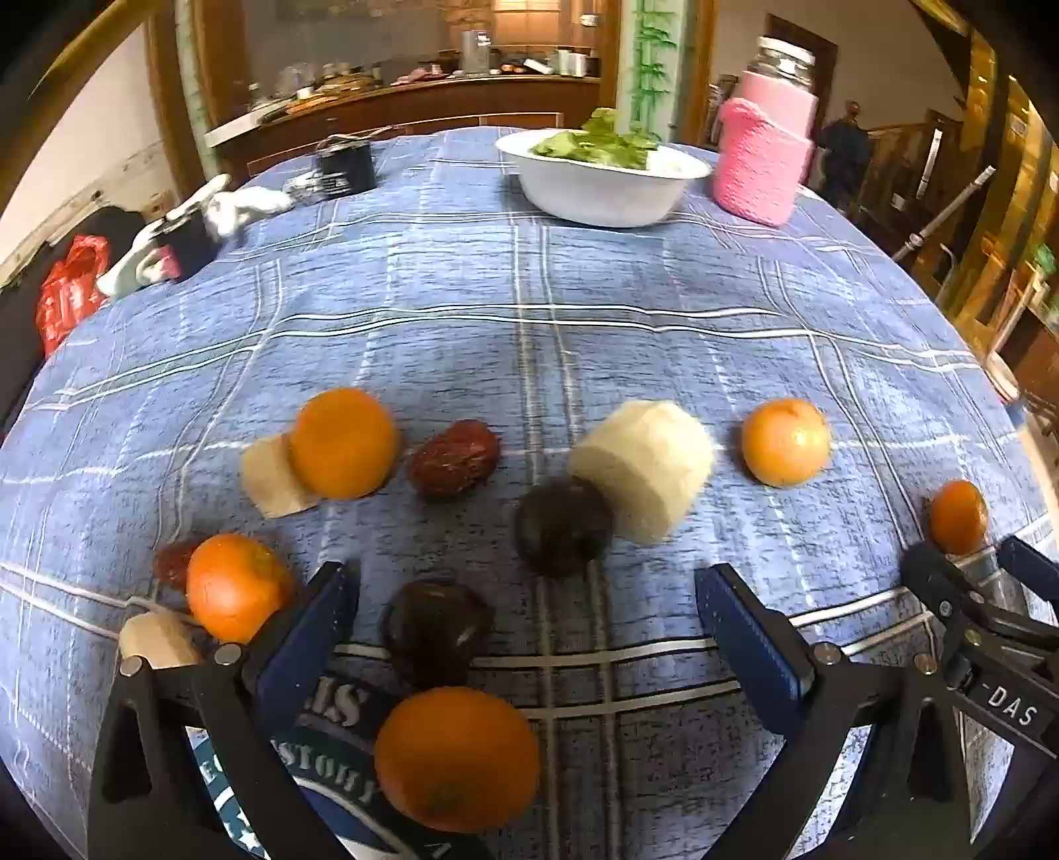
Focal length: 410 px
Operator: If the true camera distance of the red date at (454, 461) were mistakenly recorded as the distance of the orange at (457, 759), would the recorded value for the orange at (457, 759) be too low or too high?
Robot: too high
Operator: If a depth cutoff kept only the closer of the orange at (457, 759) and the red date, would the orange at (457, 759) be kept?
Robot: yes
